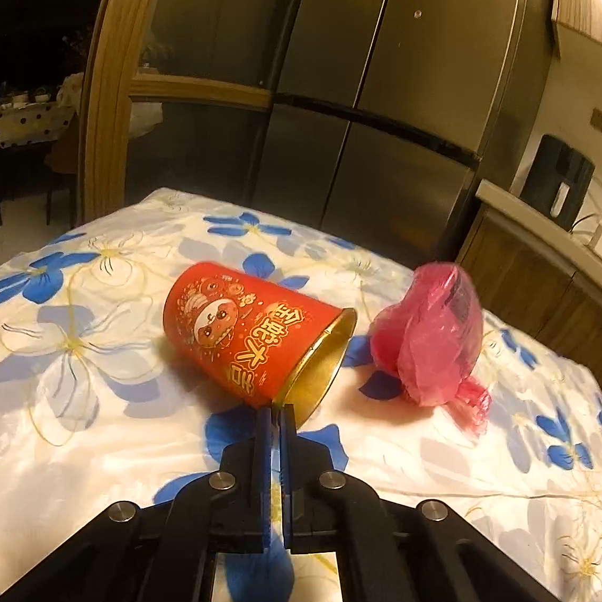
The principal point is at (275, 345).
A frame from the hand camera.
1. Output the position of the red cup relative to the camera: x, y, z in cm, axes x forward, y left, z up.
(13.3, 1.1, 0.2)
